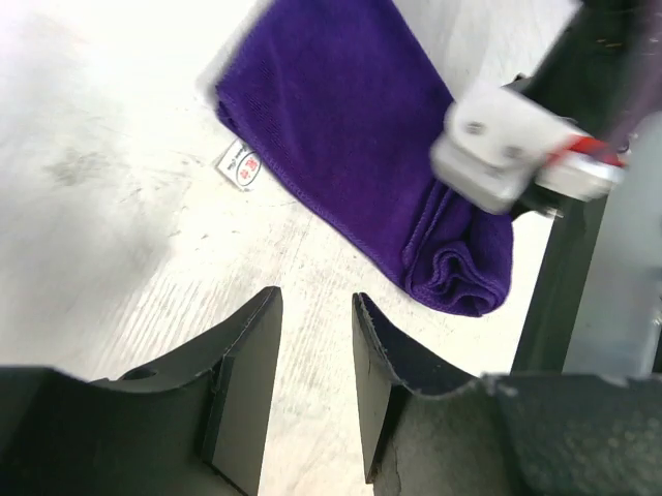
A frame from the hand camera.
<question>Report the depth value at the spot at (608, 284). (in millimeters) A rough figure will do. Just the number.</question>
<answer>625</answer>
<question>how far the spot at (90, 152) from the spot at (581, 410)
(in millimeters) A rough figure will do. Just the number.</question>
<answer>200</answer>
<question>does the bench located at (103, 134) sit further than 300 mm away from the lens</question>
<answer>nope</answer>
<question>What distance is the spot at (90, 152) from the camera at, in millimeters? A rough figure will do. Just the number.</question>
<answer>177</answer>
